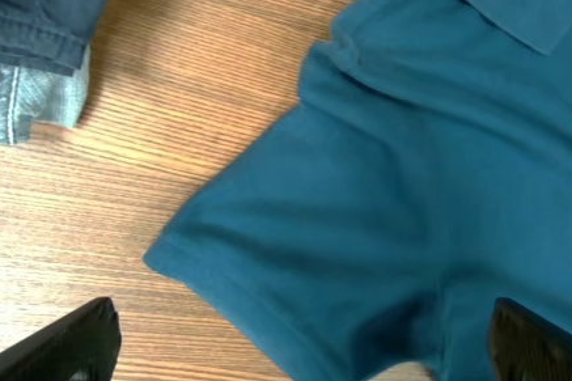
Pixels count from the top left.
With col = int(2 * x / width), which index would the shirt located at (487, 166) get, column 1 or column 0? column 1
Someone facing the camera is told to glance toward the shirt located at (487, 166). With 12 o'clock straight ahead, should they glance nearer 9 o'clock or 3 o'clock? 9 o'clock
